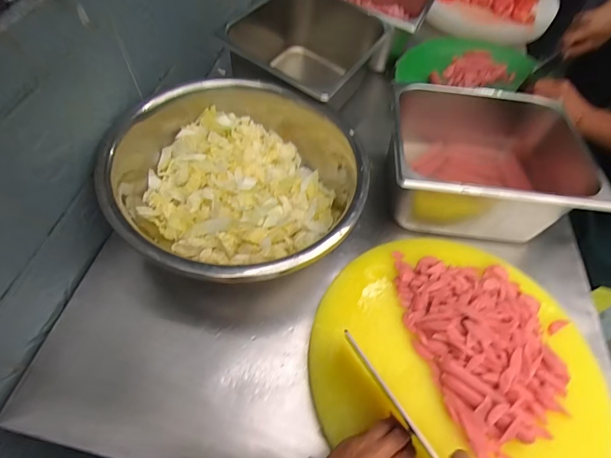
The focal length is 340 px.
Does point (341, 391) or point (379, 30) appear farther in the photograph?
point (379, 30)

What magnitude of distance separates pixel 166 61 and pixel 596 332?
841 millimetres

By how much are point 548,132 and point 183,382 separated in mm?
730

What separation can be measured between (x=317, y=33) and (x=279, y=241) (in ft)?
1.810

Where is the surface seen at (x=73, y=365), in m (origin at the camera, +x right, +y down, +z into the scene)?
(-0.329, 0.195, 0.483)

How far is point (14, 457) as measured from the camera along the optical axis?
0.447 meters

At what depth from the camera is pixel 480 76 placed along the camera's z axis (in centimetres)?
76.9

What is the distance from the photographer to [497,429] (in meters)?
0.405

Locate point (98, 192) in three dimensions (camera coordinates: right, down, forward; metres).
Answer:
(-0.259, -0.046, 0.426)

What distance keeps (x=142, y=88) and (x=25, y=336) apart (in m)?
0.377

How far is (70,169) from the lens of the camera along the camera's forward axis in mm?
402

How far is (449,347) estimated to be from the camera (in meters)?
0.453

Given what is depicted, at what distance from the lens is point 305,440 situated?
420mm

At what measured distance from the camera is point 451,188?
0.489m

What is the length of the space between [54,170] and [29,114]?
63mm

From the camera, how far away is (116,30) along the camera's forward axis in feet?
1.501

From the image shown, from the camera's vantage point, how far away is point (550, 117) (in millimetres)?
605

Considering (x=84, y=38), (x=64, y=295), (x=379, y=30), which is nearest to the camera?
(x=84, y=38)

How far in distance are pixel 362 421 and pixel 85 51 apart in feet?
1.859

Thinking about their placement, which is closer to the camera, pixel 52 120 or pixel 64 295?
pixel 52 120

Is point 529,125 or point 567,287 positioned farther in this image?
point 529,125

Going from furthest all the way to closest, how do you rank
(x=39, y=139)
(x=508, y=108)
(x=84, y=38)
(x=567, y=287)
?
1. (x=508, y=108)
2. (x=567, y=287)
3. (x=84, y=38)
4. (x=39, y=139)

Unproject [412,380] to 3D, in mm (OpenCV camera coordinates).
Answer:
(140, 199, 447)
